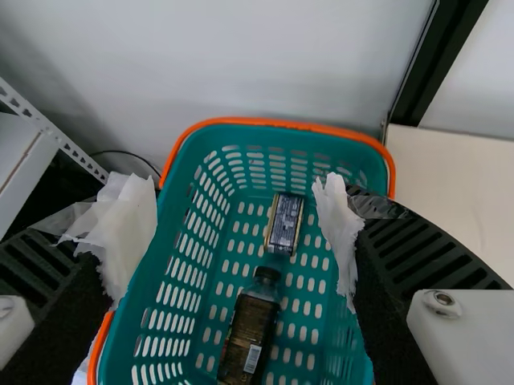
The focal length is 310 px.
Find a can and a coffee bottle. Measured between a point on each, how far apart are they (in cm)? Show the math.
Can: at (285, 224), depth ≈ 49.9 cm
Coffee bottle: at (249, 337), depth ≈ 41.9 cm
Offset across the image ≈ 15.4 cm
Depth offset = 49.9 - 41.9 = 8.0 cm
Distance = sqrt(offset across the image^2 + depth offset^2) = sqrt(15.4^2 + 8.0^2) = 17.4 cm
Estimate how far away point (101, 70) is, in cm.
63.0
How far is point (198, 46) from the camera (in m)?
0.500
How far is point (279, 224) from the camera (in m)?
0.499
